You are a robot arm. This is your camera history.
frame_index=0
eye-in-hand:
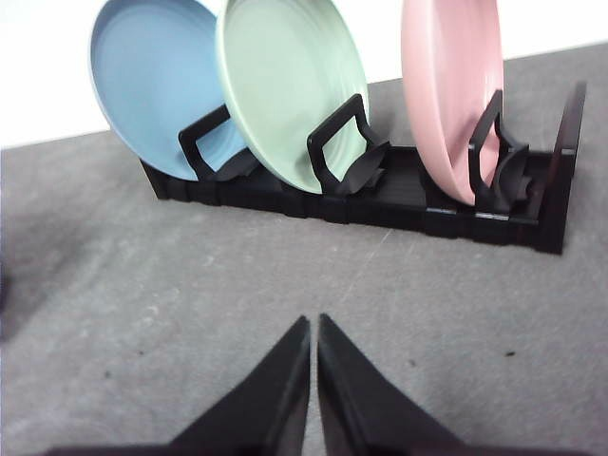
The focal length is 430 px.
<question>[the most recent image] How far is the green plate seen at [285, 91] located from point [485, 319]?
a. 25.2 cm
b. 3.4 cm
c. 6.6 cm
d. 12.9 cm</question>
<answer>a</answer>
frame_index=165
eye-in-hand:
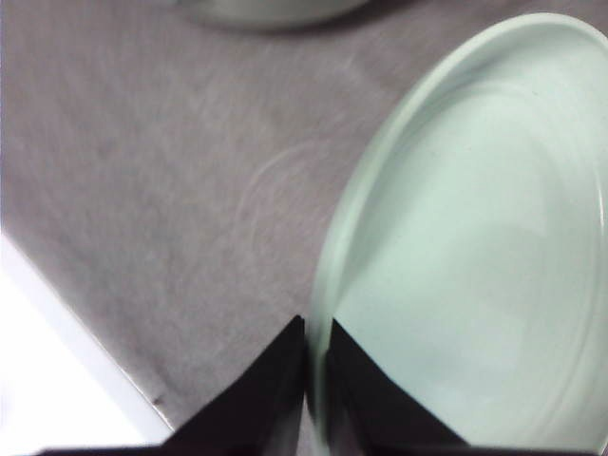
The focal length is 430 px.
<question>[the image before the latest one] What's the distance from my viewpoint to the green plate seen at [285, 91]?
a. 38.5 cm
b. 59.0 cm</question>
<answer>a</answer>
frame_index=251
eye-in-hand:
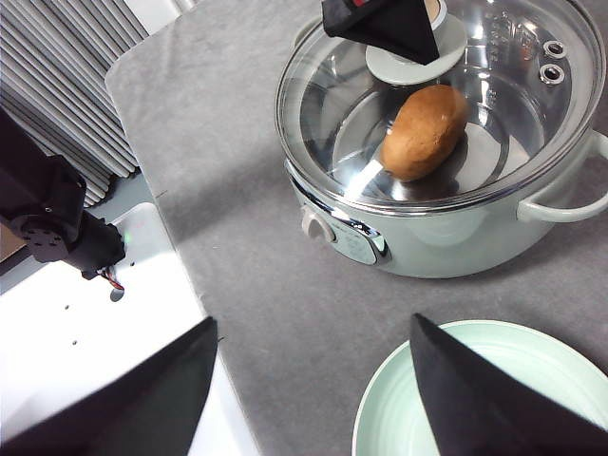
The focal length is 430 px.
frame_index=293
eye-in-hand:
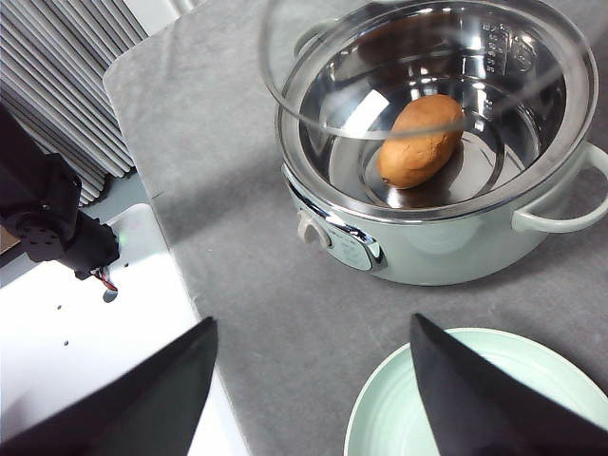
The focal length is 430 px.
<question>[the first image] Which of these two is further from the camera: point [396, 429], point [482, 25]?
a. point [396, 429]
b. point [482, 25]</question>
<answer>b</answer>
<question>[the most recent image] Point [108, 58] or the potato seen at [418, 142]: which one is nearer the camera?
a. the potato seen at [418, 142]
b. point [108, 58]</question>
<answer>a</answer>
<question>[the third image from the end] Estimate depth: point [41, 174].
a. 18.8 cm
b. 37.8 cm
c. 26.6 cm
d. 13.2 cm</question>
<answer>c</answer>
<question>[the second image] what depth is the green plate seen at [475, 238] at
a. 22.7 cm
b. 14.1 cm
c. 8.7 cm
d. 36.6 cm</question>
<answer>b</answer>
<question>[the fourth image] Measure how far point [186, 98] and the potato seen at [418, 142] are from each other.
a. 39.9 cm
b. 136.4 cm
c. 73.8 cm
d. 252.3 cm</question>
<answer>a</answer>
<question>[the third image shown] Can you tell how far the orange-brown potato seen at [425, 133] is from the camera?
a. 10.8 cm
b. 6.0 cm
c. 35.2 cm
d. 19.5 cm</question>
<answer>c</answer>
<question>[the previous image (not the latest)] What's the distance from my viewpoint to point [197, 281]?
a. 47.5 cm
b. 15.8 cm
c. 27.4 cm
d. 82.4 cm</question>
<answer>a</answer>
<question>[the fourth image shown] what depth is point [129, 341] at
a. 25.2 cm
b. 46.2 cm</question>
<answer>b</answer>
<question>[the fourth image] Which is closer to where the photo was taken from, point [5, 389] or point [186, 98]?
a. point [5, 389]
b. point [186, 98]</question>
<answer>a</answer>
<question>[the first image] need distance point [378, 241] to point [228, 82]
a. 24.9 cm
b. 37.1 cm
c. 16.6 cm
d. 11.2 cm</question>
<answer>c</answer>
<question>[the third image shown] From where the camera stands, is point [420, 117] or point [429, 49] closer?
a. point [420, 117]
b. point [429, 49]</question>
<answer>b</answer>
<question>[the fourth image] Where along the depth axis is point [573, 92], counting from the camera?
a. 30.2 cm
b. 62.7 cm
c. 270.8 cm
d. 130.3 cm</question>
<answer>a</answer>
